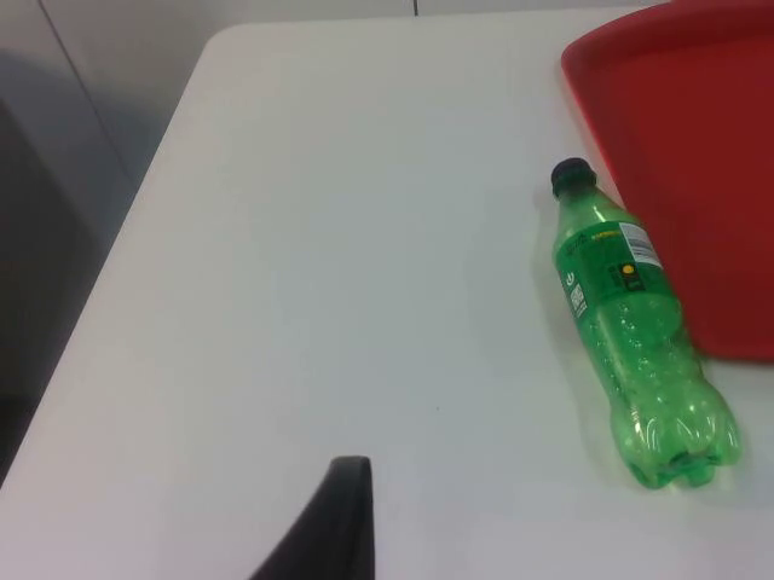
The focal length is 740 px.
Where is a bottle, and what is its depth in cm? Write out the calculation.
Pixel: (673, 423)
Endpoints: (586, 345), (679, 301)
Size in pixels = sqrt((679 - 586)^2 + (345 - 301)^2) = 103 px
Actual size ≈ 5.8 cm
Distance = focal length * actual size / size in pixels = 740 * 5.8 / 103 = 41.7 cm
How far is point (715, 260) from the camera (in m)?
0.506
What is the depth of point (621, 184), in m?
0.551
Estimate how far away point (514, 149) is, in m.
0.607
